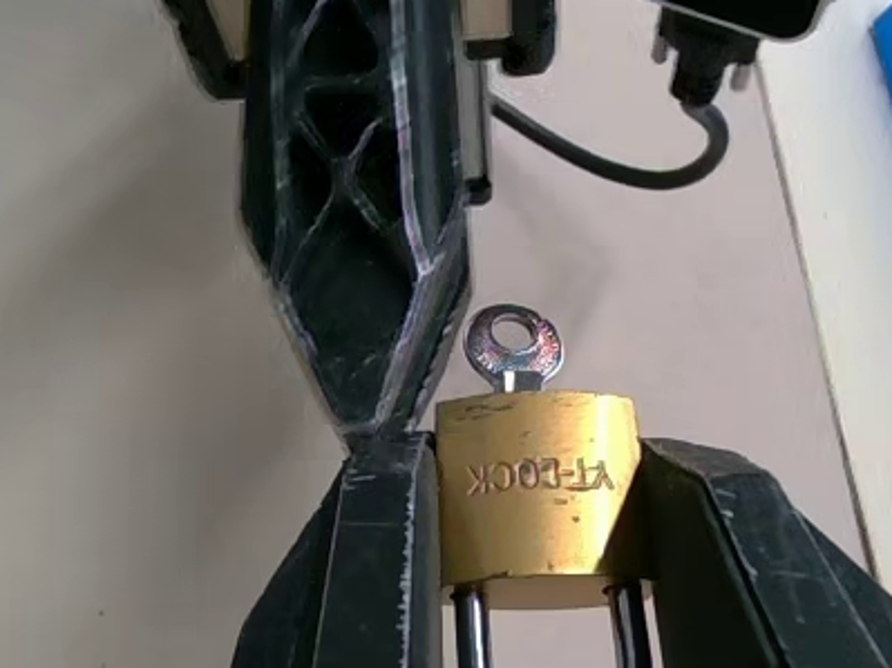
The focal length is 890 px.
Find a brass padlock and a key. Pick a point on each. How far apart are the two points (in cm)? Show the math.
Brass padlock: pixel (533, 479), depth ≈ 10.0 cm
Key: pixel (510, 347), depth ≈ 11.8 cm
Difference across the image ≈ 1.6 cm
Depth difference = 11.8 - 10.0 = 1.8 cm
Straight-line distance = √(difference across the image² + depth difference²) = √(1.6² + 1.8²) = 2.4 cm
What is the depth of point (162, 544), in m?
0.179
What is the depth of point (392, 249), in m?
0.104
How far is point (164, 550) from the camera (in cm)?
17.9
